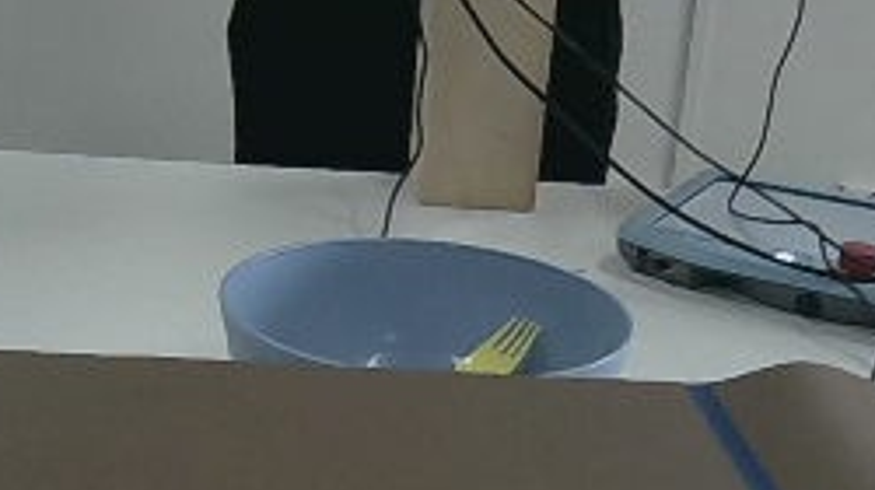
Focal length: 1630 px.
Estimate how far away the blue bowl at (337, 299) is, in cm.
78.1
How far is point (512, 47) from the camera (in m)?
1.205
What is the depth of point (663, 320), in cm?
104.3
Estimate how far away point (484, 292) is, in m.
0.842
